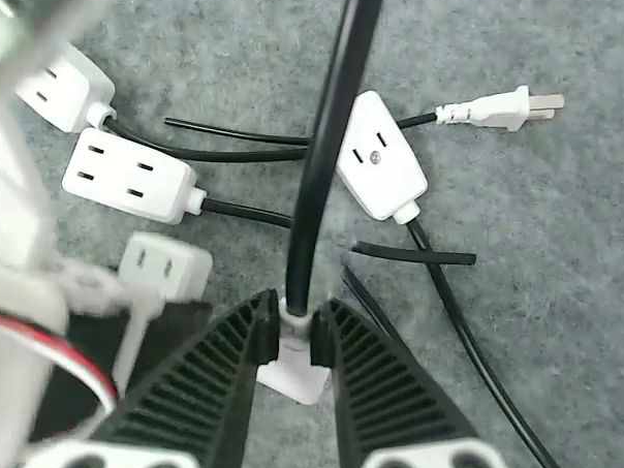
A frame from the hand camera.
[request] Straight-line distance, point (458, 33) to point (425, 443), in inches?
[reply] 8.2 in
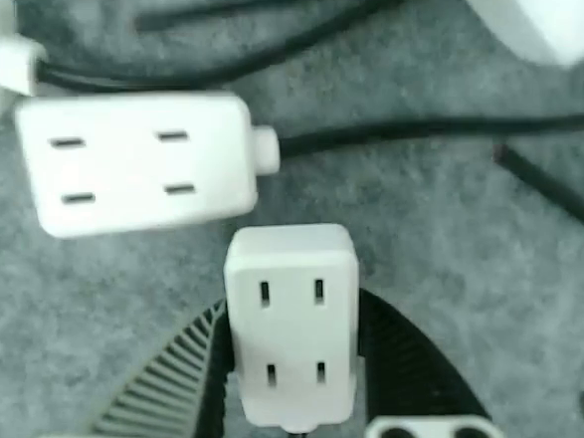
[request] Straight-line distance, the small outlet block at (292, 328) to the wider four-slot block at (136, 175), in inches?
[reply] 1.9 in
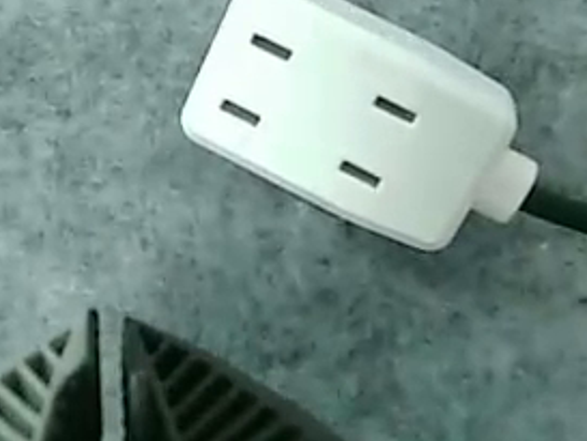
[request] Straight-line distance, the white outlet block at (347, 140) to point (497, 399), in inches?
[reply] 2.0 in
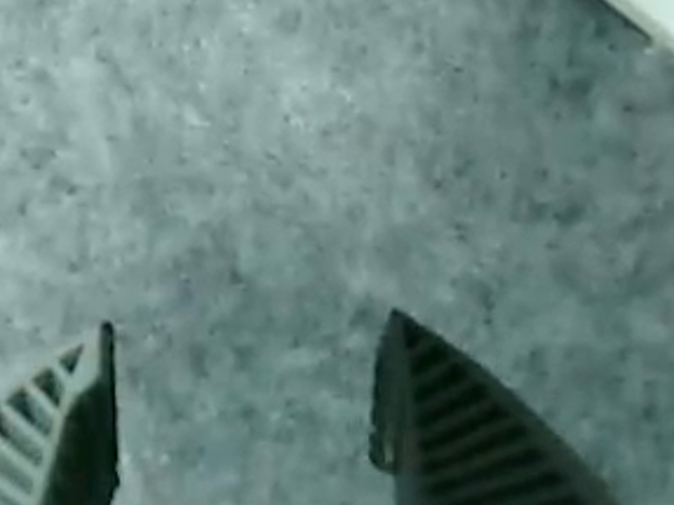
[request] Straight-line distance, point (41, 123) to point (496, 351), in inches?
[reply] 2.8 in
